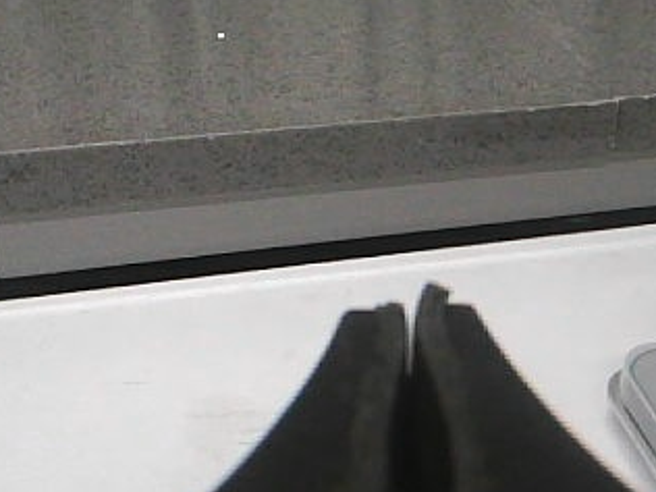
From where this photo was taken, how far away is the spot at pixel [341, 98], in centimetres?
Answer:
I'd say 61.4 cm.
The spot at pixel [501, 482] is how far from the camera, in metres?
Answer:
It's 0.080 m away.
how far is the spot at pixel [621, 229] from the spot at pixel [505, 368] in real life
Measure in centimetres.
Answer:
roughly 58.2 cm
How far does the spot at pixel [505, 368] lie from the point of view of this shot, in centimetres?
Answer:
Roughly 10.3 cm from the viewpoint.
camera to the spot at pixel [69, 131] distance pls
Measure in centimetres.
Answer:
58.6 cm.
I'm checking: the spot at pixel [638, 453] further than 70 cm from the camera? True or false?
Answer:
false
